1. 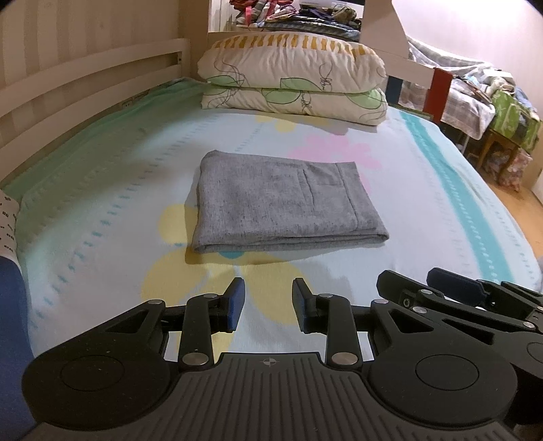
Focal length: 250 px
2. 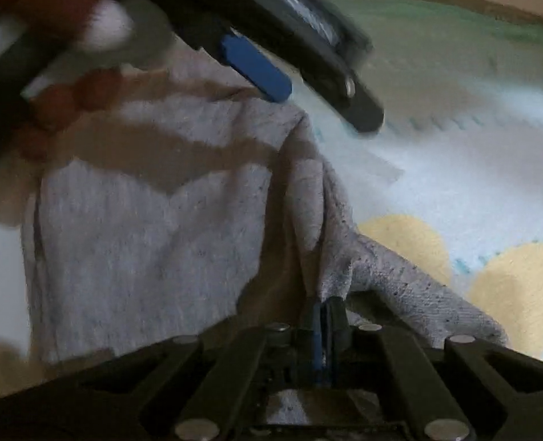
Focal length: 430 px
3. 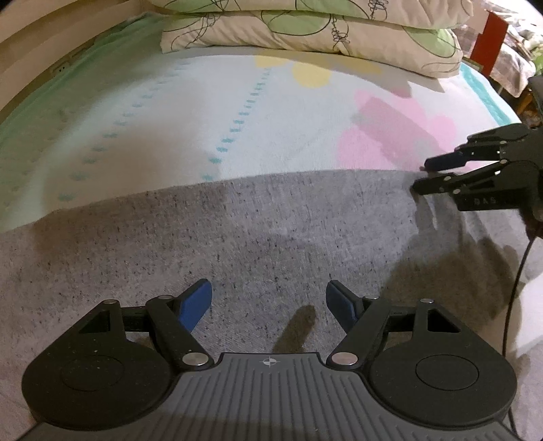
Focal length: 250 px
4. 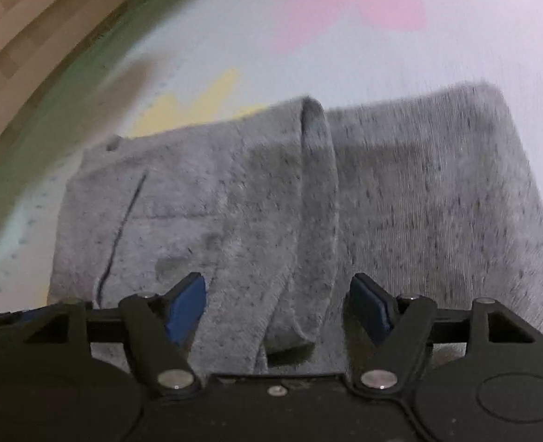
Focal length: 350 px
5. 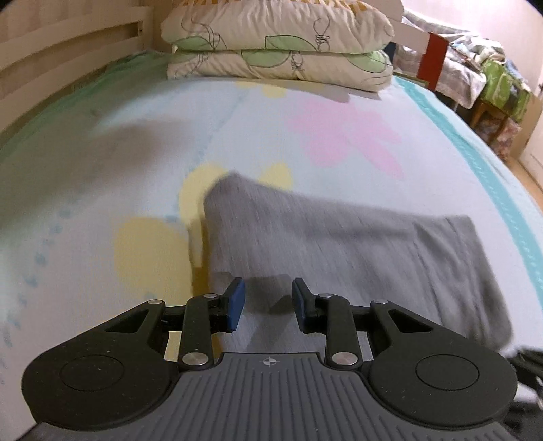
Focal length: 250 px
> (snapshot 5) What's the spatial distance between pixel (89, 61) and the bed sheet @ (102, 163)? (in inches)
24.5
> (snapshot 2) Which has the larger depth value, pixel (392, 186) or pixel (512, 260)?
pixel (392, 186)
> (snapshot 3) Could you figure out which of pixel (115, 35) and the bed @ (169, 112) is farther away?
pixel (115, 35)
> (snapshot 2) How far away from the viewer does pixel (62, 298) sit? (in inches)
7.2
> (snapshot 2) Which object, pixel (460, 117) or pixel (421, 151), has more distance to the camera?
pixel (460, 117)
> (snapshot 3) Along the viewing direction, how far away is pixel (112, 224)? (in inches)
7.4
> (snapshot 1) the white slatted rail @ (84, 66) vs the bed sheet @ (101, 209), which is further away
white slatted rail
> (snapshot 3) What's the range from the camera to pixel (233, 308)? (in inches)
6.6
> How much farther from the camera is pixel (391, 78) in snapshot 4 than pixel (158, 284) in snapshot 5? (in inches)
3.4
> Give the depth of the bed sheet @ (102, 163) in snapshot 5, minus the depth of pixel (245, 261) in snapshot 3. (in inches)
4.5
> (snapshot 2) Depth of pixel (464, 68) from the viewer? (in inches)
19.6
